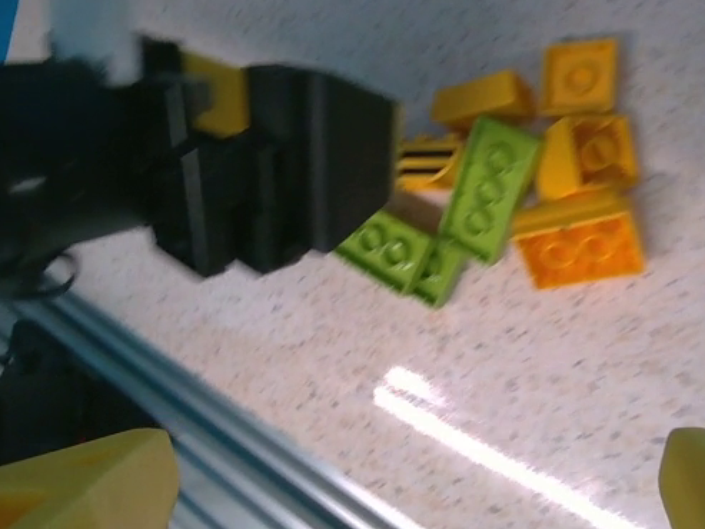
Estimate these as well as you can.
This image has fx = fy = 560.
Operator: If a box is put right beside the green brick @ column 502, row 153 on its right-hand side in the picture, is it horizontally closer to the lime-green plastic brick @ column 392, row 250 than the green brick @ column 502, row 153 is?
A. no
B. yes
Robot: A
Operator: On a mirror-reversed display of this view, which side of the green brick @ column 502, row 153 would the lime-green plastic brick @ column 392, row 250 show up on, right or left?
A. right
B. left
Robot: A
